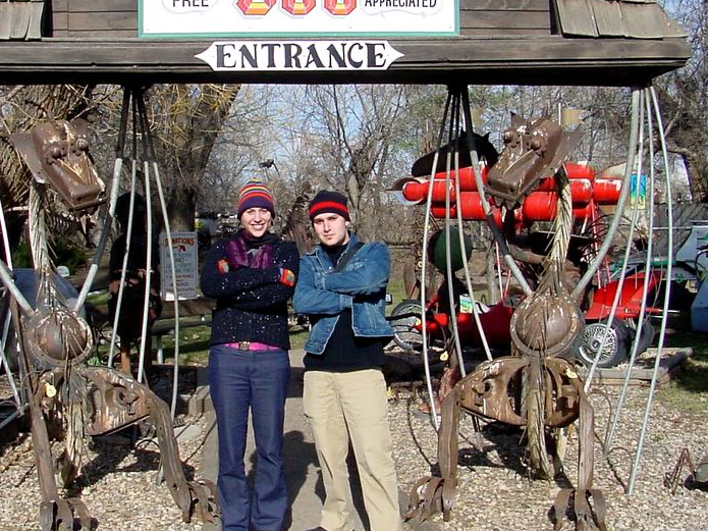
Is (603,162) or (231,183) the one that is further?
(231,183)

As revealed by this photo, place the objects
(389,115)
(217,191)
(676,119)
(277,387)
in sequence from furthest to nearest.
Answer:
(217,191)
(389,115)
(676,119)
(277,387)

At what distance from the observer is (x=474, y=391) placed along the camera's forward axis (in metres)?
5.31

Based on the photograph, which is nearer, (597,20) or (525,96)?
(597,20)

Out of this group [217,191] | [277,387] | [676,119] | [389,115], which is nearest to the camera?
[277,387]

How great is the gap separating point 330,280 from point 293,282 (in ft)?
0.80

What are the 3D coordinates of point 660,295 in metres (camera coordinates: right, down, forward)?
(4.15, 0.40, 13.56)

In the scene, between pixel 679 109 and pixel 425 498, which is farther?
pixel 679 109

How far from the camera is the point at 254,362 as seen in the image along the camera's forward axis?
4.75 meters

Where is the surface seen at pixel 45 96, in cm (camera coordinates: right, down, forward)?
(-313, -172, 991)

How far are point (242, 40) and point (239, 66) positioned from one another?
0.14m

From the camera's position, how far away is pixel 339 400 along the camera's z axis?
469cm

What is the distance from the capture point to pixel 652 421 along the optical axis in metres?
7.74

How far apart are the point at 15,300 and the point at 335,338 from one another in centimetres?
195

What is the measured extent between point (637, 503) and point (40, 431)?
3220 mm

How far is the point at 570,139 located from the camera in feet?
16.9

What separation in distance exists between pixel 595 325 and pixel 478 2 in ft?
20.5

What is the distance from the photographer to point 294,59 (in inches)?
200

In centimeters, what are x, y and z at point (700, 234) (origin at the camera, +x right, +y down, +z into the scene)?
(543, -48, 1572)

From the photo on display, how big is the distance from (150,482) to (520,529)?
2.22 m

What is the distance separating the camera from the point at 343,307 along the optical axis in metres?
4.61

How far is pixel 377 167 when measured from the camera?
84.2ft

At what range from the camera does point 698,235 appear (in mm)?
15564
